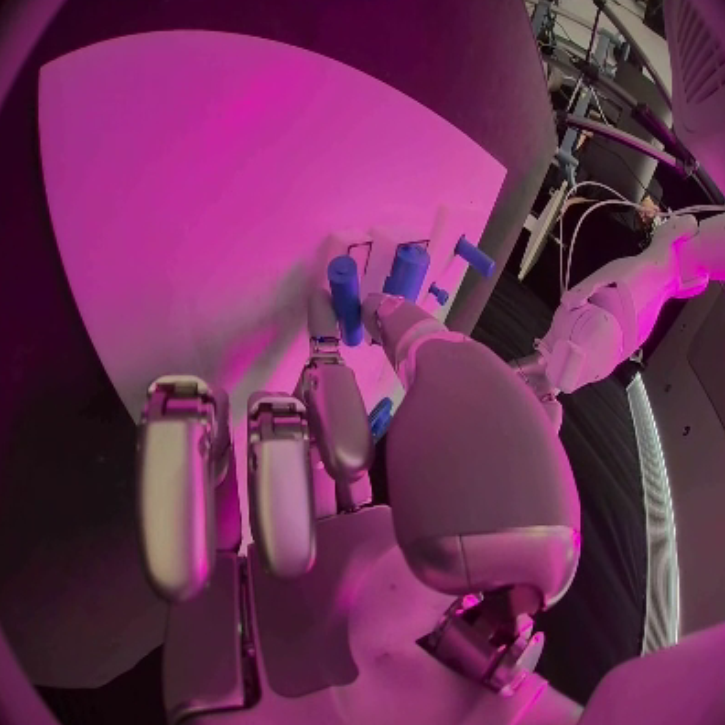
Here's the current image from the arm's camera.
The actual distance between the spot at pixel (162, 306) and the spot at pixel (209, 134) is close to 0.051 m.
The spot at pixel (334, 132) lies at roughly 0.089 m from the camera.
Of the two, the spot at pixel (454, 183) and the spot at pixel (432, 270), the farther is the spot at pixel (432, 270).
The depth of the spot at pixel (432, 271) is 0.224 m.
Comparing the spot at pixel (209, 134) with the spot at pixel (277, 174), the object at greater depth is the spot at pixel (277, 174).
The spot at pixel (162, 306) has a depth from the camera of 0.073 m.
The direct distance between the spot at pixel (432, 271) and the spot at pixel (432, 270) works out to 0.002 m.
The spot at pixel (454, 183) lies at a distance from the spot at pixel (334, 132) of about 0.134 m.
